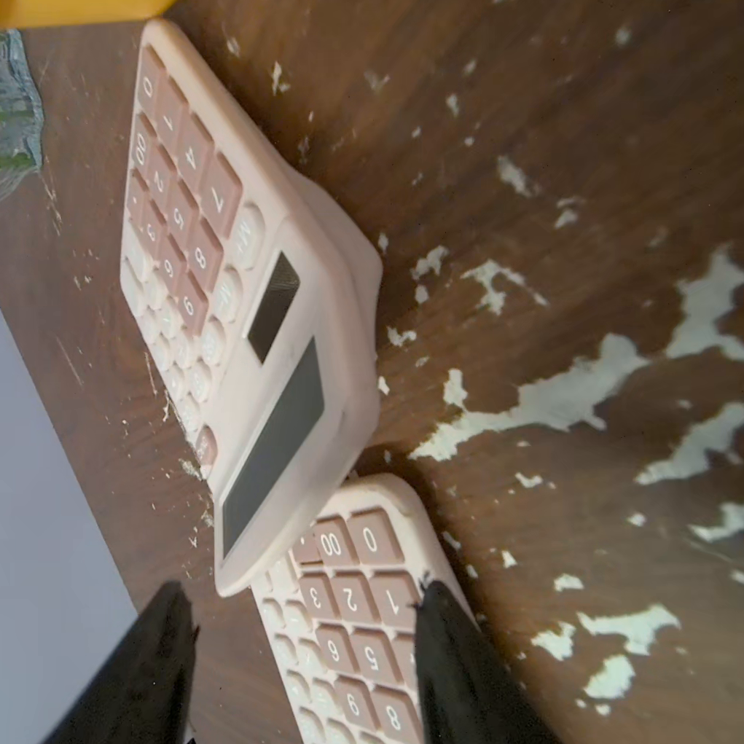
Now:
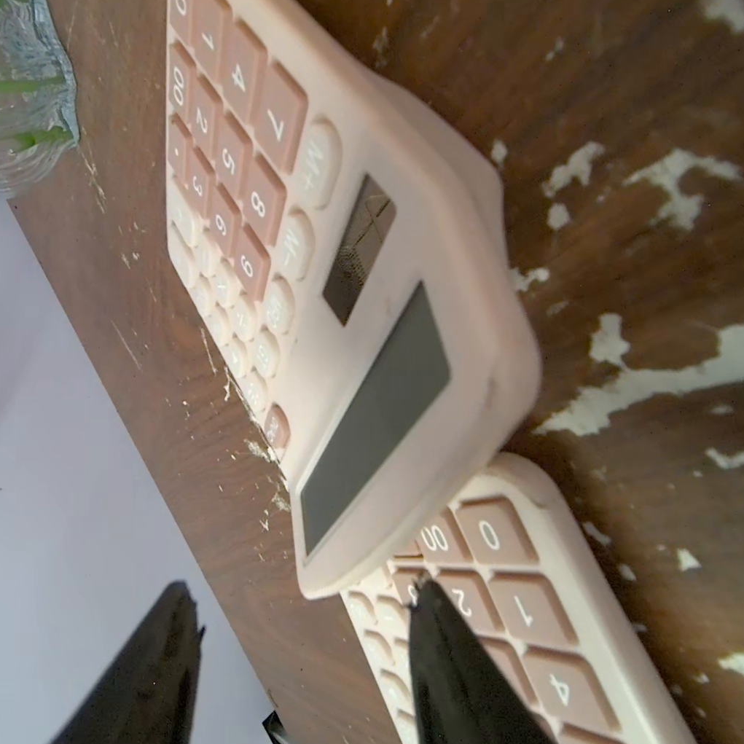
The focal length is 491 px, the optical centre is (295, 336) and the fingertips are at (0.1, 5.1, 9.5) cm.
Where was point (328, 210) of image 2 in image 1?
[254, 272]
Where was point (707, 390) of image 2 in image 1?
[514, 429]
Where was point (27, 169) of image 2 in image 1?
out of view
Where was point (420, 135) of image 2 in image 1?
[321, 227]
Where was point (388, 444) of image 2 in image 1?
[288, 458]
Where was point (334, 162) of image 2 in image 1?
[259, 237]
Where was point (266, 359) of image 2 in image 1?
[200, 386]
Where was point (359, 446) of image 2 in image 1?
[265, 463]
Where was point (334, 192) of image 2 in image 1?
[258, 260]
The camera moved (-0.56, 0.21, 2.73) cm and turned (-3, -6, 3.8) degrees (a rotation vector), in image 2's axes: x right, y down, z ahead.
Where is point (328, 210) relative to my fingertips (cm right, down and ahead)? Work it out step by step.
Same point in image 1: (254, 272)
Lens distortion: small, but non-square pixels can throw off triangulation
Depth ≈ 10.3 cm
Right of the camera = (x − centre x) × depth / focal length = (328 − 295) × 10.3 / 491 = 0.7 cm
Down from the camera = (y − centre y) × depth / focal length = (210 − 336) × 10.3 / 491 = -2.6 cm
Offset = (right, down, depth) − fingertips = (0.7, -2.6, 10.3) − (0.1, 5.1, 9.5) = (0.6, -7.7, 0.8) cm
Between the fingers? no
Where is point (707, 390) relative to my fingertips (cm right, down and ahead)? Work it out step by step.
Same point in image 1: (514, 429)
Lens distortion: small
Corrected for the turn = (514, 429) rotated by (3, 6, -3.8) degrees = (582, 390)
Disparity in x = 582 − 707 = -125 px
Pixels from centre = 582 − 295 = 287 px
Depth = (focal length × move right − pixels from centre × move ahead) / disparity = (491 × (-0.56) − 287 × 2.73) / (-125) = (-274.96 − 783.51) / (-125) = -1058.47 / (-125) = 8.5 cm
Right of the camera = (x − centre x) × depth / focal length = (707 − 295) × 8.5 / 491 = 7.1 cm
Down from the camera = (y − centre y) × depth / focal length = (390 − 336) × 8.5 / 491 = 0.9 cm
Offset = (right, down, depth) − fingertips = (7.1, 0.9, 8.5) − (0.1, 5.1, 9.5) = (7.0, -4.2, -1.0) cm
Between the fingers? no
